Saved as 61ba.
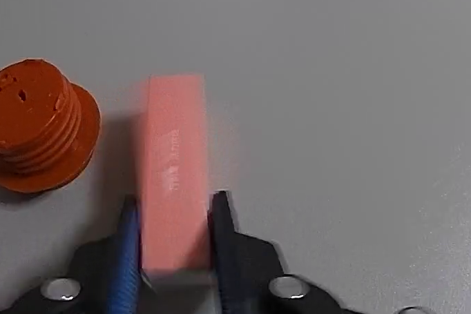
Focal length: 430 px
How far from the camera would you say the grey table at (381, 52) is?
15.6 centimeters
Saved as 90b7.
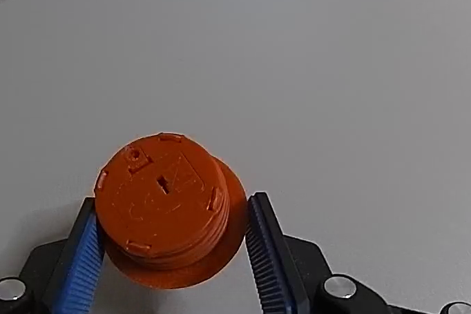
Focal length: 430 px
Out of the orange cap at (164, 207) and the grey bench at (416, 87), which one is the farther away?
the grey bench
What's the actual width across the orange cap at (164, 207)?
4.1 centimeters
